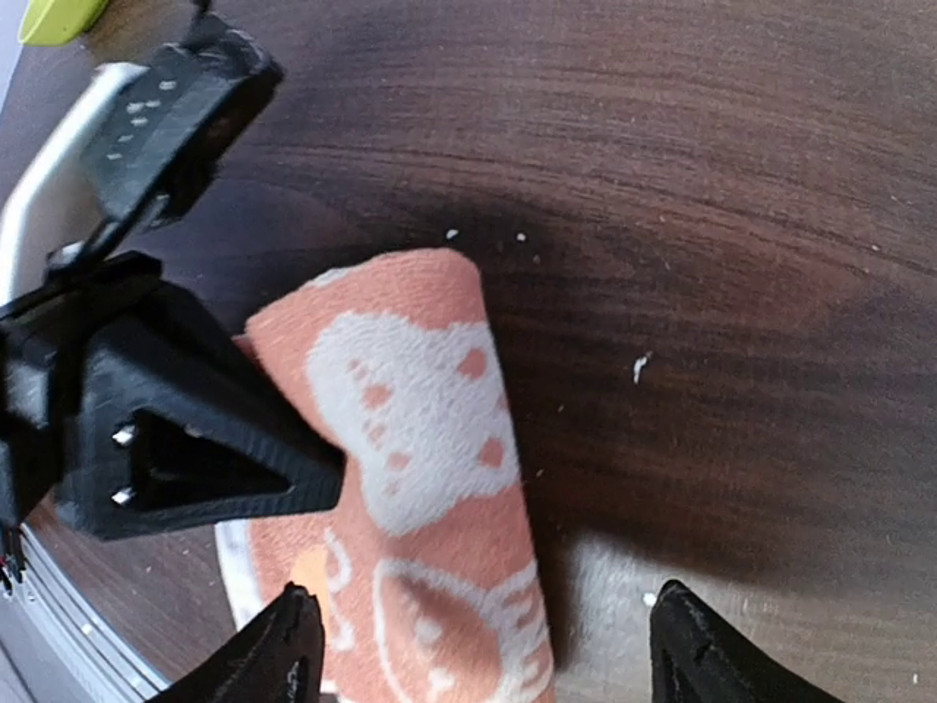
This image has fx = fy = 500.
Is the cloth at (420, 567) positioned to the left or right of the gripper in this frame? left
